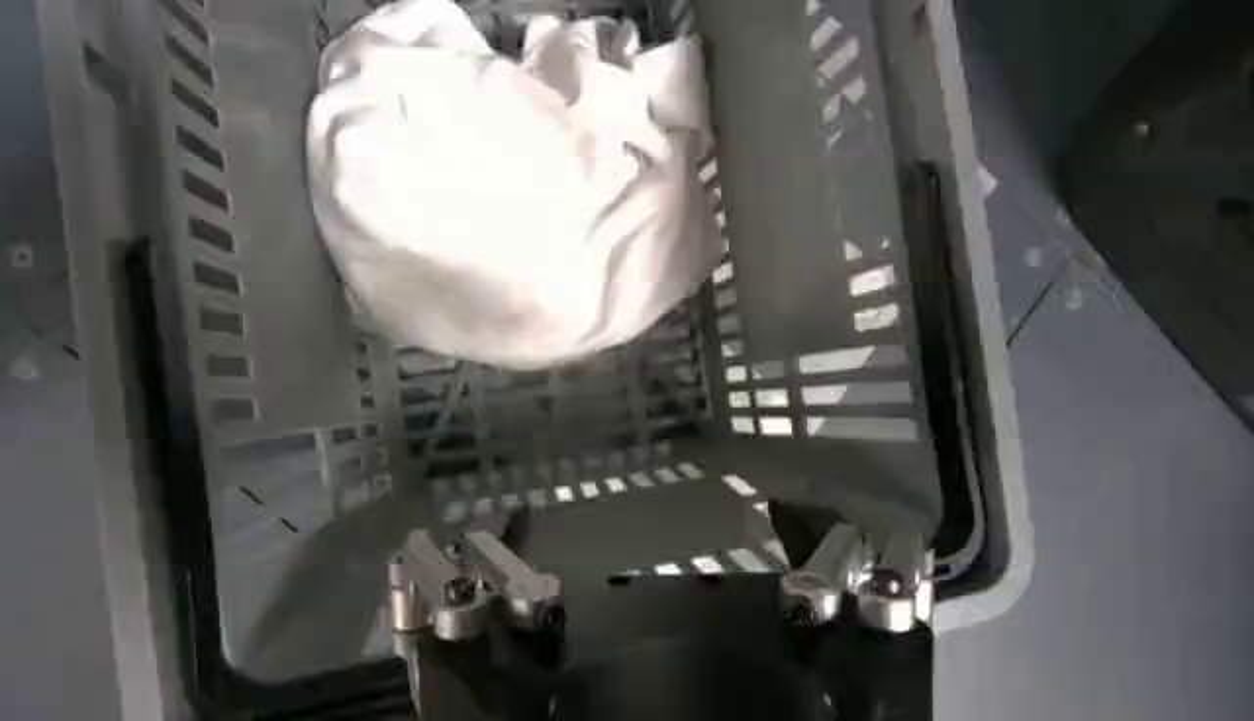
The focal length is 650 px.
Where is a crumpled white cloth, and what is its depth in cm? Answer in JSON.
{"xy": [514, 167], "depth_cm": 35.6}
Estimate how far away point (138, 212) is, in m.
0.203
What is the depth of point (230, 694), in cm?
19.7
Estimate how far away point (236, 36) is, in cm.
28.8
